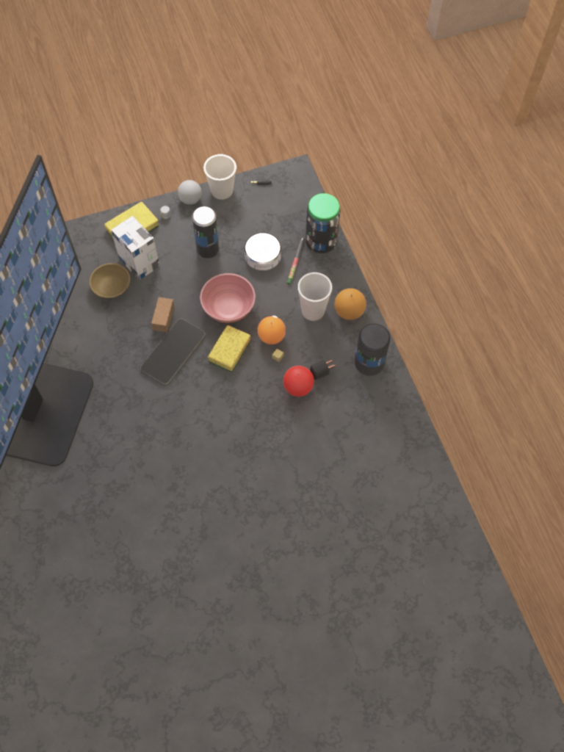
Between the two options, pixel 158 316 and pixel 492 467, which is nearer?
pixel 158 316

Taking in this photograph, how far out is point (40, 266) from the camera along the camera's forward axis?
1.73 meters

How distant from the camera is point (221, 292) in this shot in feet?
6.74

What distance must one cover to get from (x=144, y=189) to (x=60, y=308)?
1212 mm

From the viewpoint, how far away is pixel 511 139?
10.176ft

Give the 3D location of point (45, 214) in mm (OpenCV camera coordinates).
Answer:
(-445, -304, 1702)

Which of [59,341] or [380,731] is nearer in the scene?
[380,731]

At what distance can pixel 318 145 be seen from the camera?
308.4 cm

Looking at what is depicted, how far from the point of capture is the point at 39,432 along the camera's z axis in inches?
74.70

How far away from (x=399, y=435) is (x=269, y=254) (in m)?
0.51

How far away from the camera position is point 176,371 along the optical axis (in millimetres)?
1965

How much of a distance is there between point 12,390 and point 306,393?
600 millimetres

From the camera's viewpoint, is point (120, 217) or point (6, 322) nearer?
point (6, 322)

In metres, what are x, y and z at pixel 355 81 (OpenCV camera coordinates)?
(0.260, -1.051, 3.215)

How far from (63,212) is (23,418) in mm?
1237

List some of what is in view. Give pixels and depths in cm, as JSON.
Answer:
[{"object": "can", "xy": [205, 232], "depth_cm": 200.6}, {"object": "cup", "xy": [220, 175], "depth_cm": 218.0}]

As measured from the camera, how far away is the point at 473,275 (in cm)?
285.8

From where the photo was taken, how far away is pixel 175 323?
2017 mm
